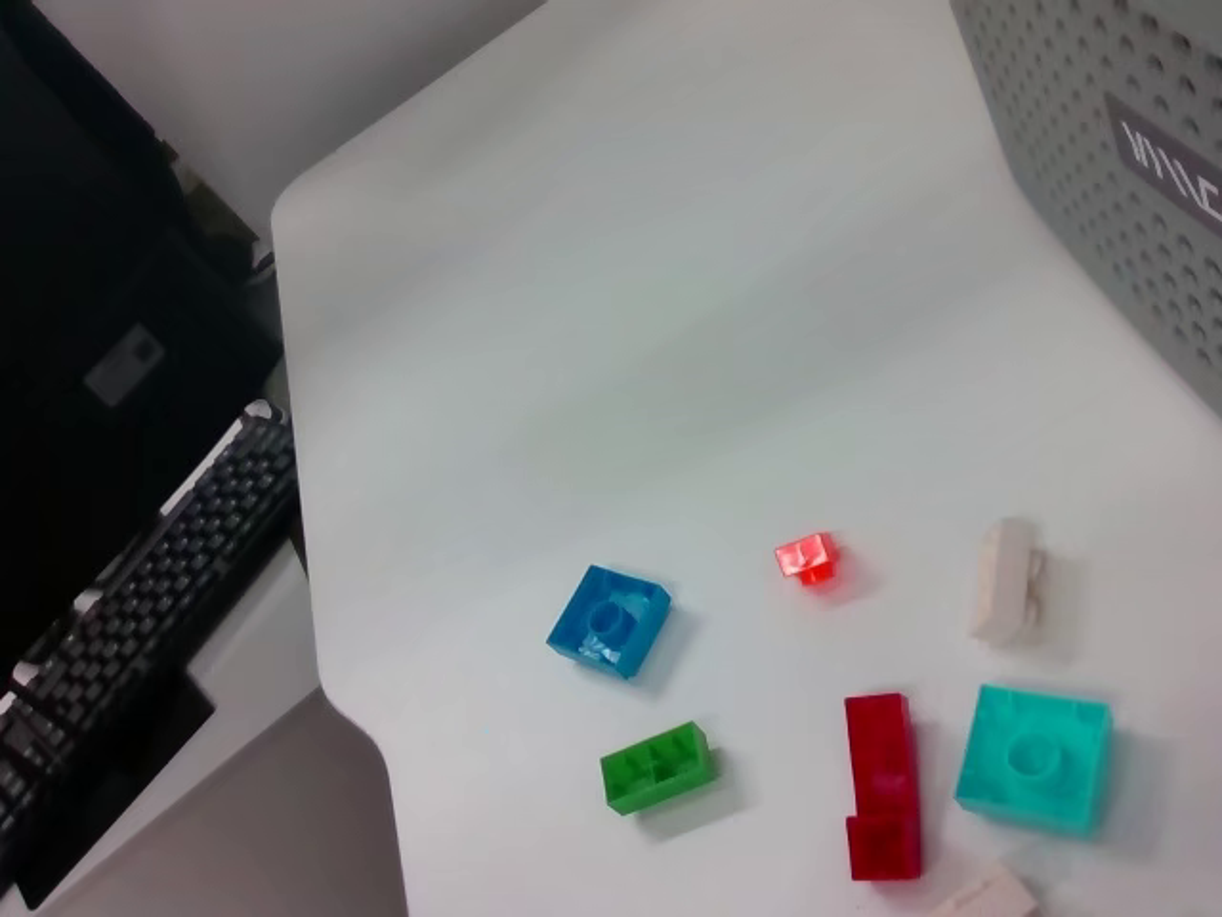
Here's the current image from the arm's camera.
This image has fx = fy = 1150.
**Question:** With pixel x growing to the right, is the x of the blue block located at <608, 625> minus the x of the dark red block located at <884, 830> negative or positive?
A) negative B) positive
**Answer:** A) negative

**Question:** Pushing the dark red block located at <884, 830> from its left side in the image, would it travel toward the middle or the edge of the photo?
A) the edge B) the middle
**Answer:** A) the edge

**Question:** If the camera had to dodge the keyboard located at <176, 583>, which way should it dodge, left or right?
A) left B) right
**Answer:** B) right

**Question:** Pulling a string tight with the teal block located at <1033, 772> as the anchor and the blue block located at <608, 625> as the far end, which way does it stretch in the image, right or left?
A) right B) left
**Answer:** B) left

